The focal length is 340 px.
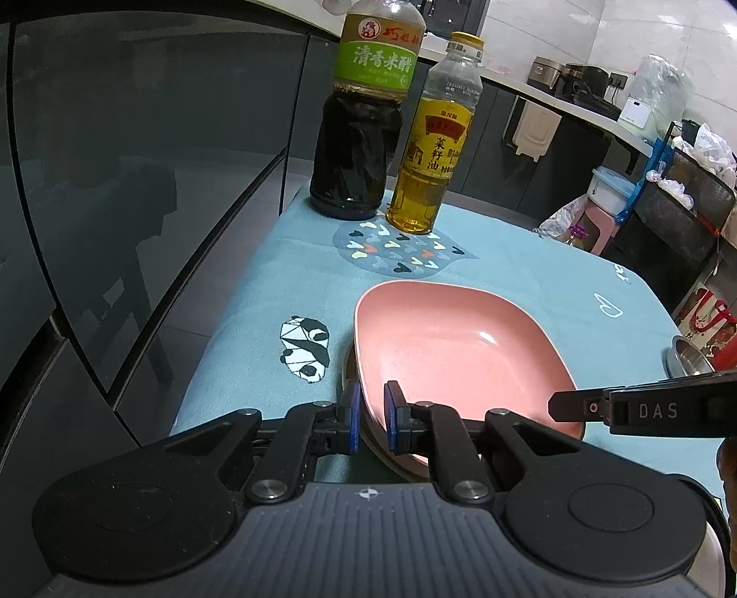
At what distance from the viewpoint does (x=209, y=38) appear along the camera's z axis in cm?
24.4

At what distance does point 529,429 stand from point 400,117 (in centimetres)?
31.4

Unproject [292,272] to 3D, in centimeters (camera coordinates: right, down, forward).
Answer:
(-6.1, -2.9, 27.3)

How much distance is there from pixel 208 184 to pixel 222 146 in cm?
5.9

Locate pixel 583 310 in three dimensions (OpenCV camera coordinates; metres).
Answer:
(0.245, 0.002, 0.339)

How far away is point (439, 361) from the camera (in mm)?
218

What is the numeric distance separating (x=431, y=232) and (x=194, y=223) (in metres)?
0.289

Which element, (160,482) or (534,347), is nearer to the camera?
(160,482)

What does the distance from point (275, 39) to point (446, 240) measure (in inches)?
17.54

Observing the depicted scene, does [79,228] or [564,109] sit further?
[564,109]

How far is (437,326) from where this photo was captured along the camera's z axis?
0.237m

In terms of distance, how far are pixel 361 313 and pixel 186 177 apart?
27.4 centimetres

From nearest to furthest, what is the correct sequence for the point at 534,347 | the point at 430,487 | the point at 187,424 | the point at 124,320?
1. the point at 430,487
2. the point at 187,424
3. the point at 534,347
4. the point at 124,320

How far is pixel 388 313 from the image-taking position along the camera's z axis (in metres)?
0.225

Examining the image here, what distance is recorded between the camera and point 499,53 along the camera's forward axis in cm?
158.2

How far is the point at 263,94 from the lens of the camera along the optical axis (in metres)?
0.490

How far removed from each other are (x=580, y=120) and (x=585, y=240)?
68.4 centimetres

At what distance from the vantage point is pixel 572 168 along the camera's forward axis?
4.883 feet

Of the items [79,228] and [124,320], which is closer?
[79,228]

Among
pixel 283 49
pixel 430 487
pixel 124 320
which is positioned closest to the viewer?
pixel 430 487

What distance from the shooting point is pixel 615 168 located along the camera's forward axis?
136.4 centimetres

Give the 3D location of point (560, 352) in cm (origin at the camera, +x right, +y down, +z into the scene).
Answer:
(17.3, 3.9, 27.4)

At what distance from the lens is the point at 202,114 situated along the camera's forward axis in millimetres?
309
